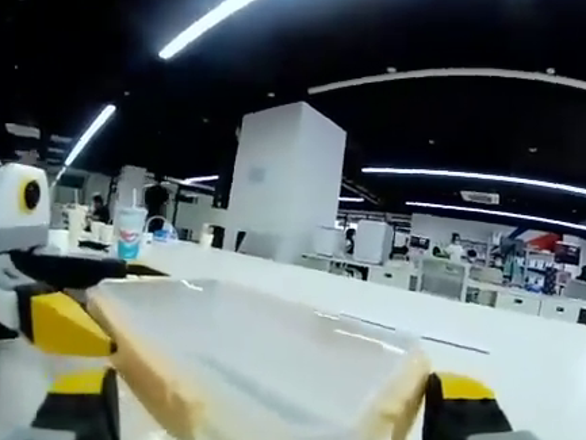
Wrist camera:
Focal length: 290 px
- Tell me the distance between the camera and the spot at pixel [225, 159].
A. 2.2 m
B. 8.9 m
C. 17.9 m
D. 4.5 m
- D.
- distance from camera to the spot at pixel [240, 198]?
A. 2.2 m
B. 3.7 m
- B.
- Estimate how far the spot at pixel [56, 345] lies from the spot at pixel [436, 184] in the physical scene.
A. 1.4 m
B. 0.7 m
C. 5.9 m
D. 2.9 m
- C.
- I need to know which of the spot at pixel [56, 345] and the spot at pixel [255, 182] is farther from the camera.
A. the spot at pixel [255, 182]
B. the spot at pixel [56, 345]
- A.
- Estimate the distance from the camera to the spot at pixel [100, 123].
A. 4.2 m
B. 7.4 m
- A.
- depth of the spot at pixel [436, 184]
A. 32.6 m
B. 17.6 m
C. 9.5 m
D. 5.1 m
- D.
